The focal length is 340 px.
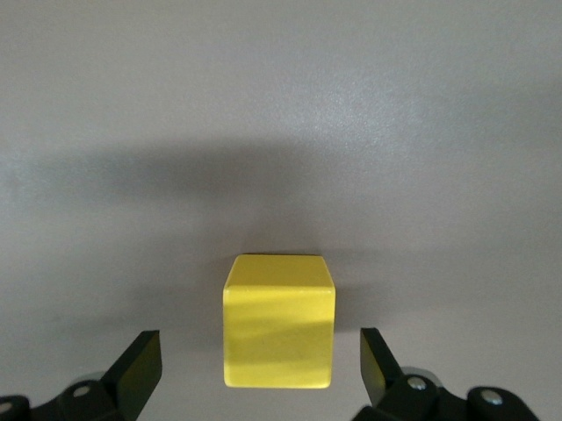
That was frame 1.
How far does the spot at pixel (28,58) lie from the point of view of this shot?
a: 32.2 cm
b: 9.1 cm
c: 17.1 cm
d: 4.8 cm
c: 17.1 cm
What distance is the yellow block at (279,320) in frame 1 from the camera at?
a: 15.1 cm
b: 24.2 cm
a: 15.1 cm
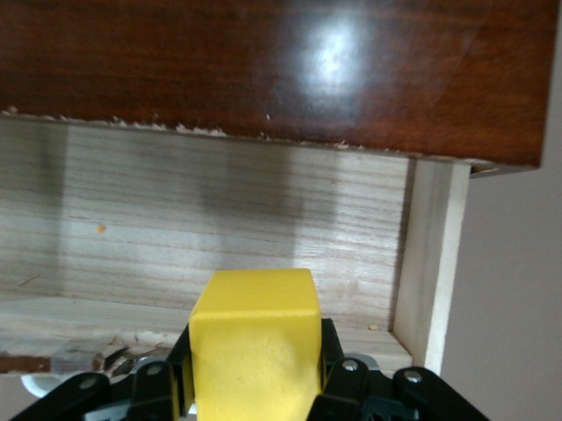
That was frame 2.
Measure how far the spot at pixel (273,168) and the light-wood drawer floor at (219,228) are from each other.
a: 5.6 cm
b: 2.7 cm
a: 5.6 cm
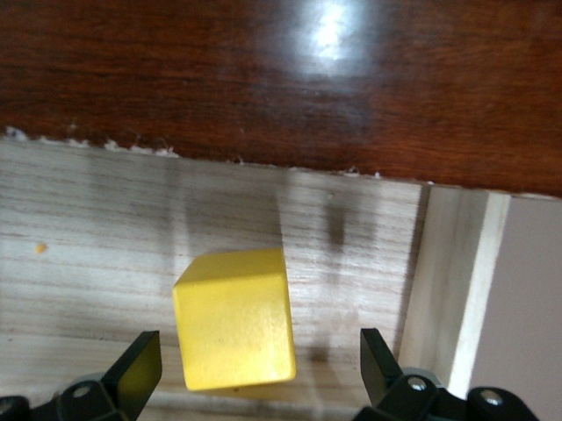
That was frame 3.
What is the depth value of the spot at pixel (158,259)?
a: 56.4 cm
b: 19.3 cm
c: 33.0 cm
b: 19.3 cm
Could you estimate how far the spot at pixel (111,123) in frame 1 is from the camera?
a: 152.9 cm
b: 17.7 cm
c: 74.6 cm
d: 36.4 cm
b: 17.7 cm
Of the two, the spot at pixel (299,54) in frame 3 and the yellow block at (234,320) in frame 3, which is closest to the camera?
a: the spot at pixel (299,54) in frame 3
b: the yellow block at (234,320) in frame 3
a: the spot at pixel (299,54) in frame 3
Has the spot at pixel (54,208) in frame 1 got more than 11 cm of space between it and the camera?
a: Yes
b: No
a: Yes
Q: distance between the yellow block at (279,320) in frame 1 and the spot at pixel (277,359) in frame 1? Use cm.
1.9 cm
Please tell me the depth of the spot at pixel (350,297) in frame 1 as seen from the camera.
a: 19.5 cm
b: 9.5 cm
a: 19.5 cm
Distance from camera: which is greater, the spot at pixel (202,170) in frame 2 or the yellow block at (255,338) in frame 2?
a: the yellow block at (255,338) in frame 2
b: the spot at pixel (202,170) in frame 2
b: the spot at pixel (202,170) in frame 2
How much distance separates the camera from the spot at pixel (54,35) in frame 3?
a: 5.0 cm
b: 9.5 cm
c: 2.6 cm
b: 9.5 cm
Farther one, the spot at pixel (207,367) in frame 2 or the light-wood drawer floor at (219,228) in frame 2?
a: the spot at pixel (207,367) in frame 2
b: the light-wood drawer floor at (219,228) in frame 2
b: the light-wood drawer floor at (219,228) in frame 2
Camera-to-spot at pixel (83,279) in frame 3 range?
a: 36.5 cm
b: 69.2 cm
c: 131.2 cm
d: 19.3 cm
d: 19.3 cm
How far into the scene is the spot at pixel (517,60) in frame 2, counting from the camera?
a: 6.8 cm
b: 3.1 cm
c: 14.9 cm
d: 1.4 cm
c: 14.9 cm
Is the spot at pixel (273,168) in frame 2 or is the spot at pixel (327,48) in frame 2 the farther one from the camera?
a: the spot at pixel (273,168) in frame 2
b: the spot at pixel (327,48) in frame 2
a: the spot at pixel (273,168) in frame 2
